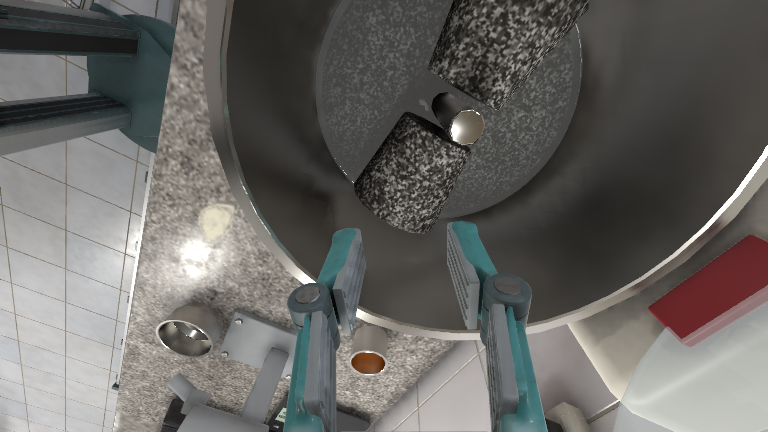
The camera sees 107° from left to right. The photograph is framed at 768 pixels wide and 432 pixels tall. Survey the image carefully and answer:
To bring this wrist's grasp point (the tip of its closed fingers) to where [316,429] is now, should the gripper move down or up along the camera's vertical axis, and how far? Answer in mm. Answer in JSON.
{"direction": "down", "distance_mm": 31}

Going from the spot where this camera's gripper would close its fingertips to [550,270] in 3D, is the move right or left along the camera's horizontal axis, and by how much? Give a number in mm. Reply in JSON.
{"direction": "right", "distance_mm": 115}

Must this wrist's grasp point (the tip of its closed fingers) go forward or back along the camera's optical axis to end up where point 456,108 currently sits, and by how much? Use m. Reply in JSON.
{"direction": "forward", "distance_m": 0.054}

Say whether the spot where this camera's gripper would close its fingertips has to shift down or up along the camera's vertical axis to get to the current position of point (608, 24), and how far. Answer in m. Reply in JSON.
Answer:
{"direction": "up", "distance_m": 0.162}

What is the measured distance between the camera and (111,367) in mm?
2080

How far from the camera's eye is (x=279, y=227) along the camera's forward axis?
174 mm

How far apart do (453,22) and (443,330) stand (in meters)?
0.213

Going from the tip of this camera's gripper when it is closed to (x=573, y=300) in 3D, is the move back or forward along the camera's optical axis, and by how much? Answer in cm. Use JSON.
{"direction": "forward", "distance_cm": 5.4}

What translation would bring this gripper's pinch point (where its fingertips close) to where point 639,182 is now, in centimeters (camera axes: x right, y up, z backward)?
(16.2, 4.4, -6.0)

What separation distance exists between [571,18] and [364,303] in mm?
229

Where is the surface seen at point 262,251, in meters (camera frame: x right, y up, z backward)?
(-0.204, -0.060, -0.484)

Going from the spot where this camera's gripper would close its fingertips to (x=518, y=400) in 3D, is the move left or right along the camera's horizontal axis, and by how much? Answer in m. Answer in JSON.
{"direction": "right", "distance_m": 0.021}

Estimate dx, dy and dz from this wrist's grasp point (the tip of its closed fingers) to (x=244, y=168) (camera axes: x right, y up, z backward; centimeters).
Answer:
(-8.3, 4.6, -1.8)

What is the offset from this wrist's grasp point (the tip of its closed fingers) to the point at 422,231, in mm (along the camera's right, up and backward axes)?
(25, 7, -127)

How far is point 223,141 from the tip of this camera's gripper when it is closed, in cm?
10.7

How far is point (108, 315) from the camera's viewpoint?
1.821 meters

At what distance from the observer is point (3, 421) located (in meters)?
2.533

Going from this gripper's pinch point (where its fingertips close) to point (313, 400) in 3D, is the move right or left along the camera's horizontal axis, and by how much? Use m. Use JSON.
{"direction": "left", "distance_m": 0.027}

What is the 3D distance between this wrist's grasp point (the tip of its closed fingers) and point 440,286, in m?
0.113

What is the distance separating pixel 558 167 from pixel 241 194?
27.8 cm
